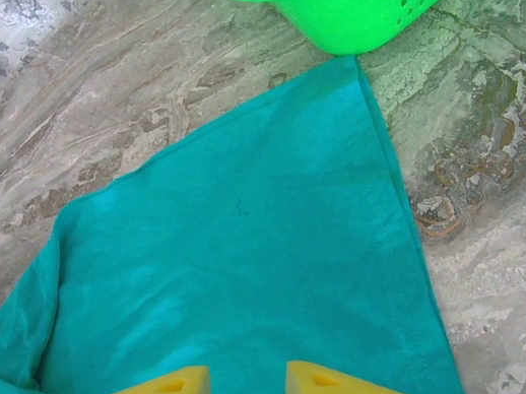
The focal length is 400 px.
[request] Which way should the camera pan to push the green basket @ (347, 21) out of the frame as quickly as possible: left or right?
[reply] left
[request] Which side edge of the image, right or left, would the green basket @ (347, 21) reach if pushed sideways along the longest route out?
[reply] left
